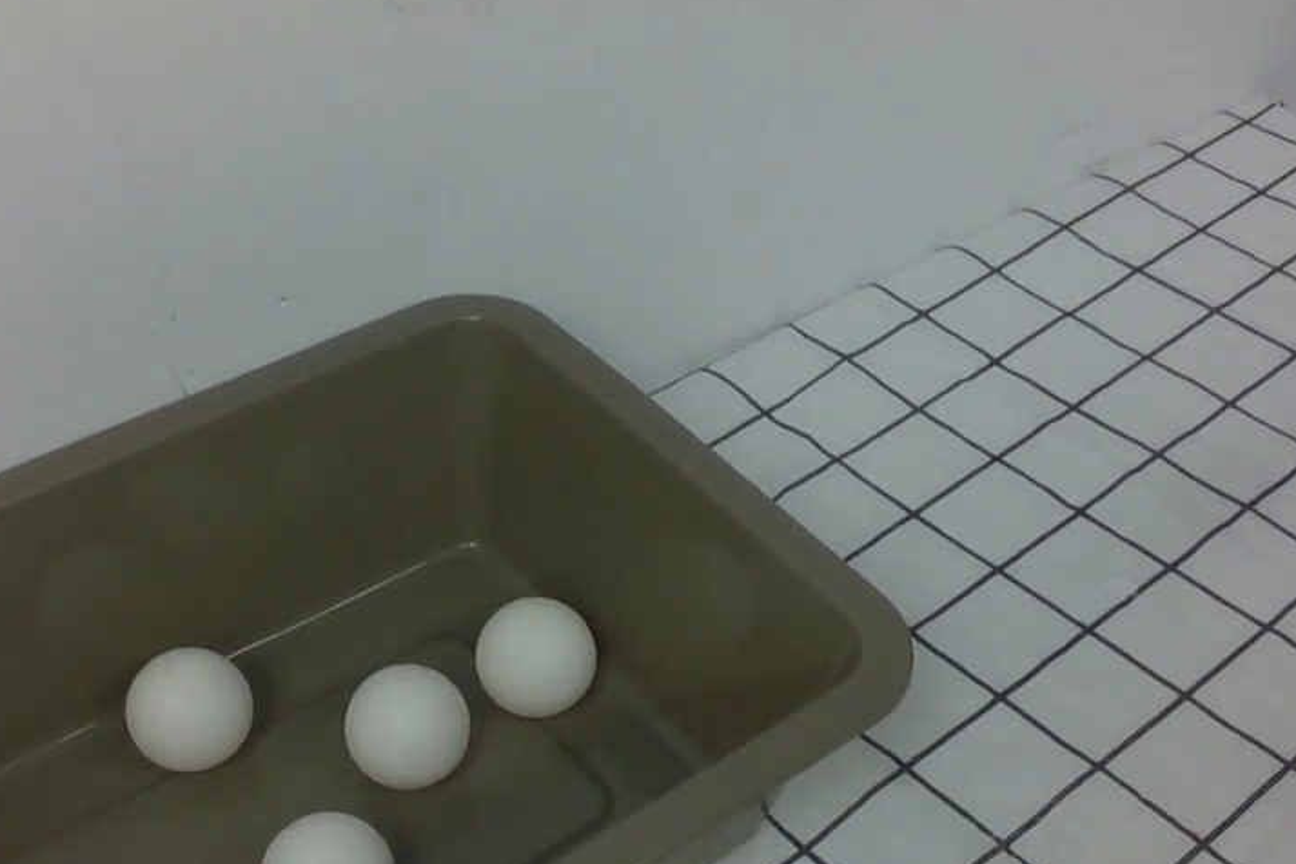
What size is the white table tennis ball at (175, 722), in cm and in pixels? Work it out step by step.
Real size ≈ 3.9 cm
Edges: (144, 754), (233, 666)
Size in pixels = √((233 − 144)² + (754 − 666)²) = 125 px
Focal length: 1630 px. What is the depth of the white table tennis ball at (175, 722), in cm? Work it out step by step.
Depth = focal length × real size / size in pixels = 1630 × 3.9 / 125 = 50.9 cm
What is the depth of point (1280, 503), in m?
0.621
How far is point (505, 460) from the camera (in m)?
0.580
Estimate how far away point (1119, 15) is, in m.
0.712
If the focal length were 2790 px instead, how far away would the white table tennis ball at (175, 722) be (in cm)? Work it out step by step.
Depth = focal length × real size / size in pixels = 2790 × 3.9 / 125 = 87.0 cm
